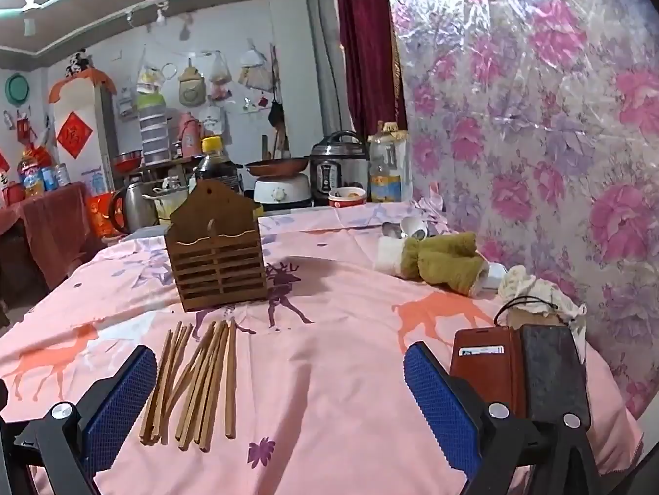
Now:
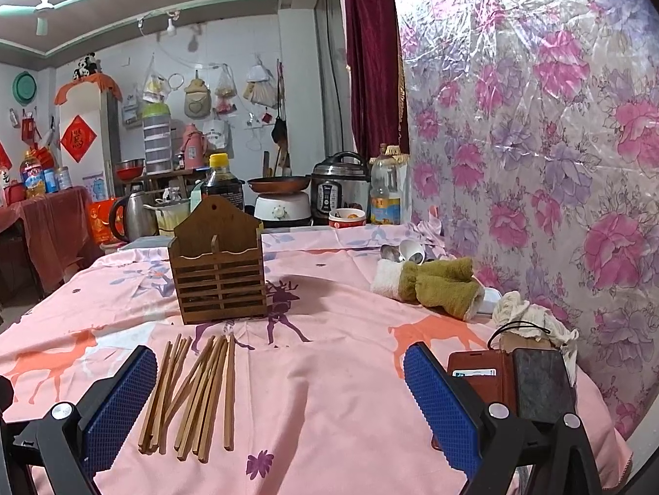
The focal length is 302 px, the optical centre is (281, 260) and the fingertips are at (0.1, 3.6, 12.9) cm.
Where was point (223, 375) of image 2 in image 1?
[224, 361]
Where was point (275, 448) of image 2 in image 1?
[277, 435]
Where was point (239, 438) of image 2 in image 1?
[240, 425]
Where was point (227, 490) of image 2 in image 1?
[228, 480]
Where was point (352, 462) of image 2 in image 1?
[355, 447]
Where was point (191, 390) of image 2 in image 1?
[192, 378]
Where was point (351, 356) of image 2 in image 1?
[354, 336]
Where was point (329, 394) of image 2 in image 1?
[331, 376]
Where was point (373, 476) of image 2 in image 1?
[377, 461]
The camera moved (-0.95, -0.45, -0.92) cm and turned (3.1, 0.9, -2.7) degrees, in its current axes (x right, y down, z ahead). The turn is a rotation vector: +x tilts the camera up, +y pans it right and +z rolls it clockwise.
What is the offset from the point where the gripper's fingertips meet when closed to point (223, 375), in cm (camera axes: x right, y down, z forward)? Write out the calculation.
In image 1: (224, 361)
Lens distortion: small
Without the rotation = (224, 361) rotated by (-3.1, -0.9, 2.7) degrees = (213, 377)
Disparity in x = 213 − 223 = -10 px
Pixels from centre = 213 − 281 = -68 px
Depth = (focal length × move right − pixels from centre × move ahead) ÷ disparity = (302 × (-0.95) − (-68) × (-0.92)) ÷ (-10) = (-286.9 − 62.56) ÷ (-10) = -349.46 ÷ (-10) = 34.9 cm
Right of the camera ≈ -7.2 cm
Down from the camera ≈ 14.2 cm
From the fingertips = (right, down, depth) − fingertips = (-7.2, 14.2, 34.9) − (0.1, 3.6, 12.9) = (-7.3, 10.6, 22.0) cm
Would the fingertips close on that exact spot? no
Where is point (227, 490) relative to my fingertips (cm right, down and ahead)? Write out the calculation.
In image 1: (228, 480)
Lens distortion: significant, but it mostly cancels in the depth
Without the rotation = (228, 480) rotated by (-3.1, -0.9, 2.7) degrees = (210, 504)
Disparity in x = 210 − 227 = -17 px
Pixels from centre = 210 − 281 = -71 px
Depth = (focal length × move right − pixels from centre × move ahead) ÷ disparity = (302 × (-0.95) − (-71) × (-0.92)) ÷ (-17) = (-286.9 − 65.32) ÷ (-17) = -352.22 ÷ (-17) = 20.7 cm
Right of the camera ≈ -4.8 cm
Down from the camera ≈ 20.3 cm
From the fingertips = (right, down, depth) − fingertips = (-4.8, 20.3, 20.7) − (0.1, 3.6, 12.9) = (-4.9, 16.7, 7.8) cm
Would the fingertips close on that exact spot? no
